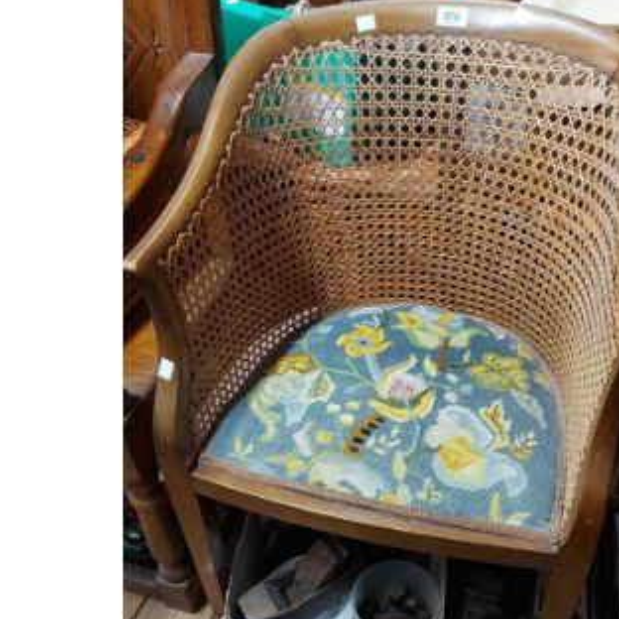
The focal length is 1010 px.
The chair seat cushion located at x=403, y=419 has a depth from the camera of 1.24 meters.
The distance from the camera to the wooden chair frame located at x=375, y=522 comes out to 1.17 meters.
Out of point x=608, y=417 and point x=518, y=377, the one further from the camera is point x=518, y=377.
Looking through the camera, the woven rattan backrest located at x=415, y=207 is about 1.36 meters away.
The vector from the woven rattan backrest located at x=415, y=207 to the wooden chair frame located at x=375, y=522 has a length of 0.44 meters.
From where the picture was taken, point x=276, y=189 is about 1.30 meters away.
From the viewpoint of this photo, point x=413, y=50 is 1.24 meters away.
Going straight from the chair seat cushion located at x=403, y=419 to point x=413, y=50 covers 0.45 meters.
